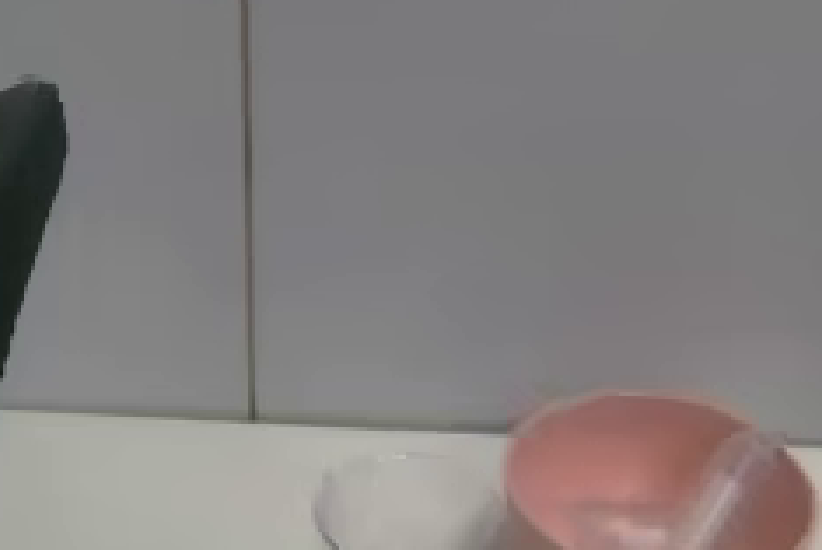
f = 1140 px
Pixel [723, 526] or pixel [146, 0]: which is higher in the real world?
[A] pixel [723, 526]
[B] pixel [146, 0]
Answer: [B]
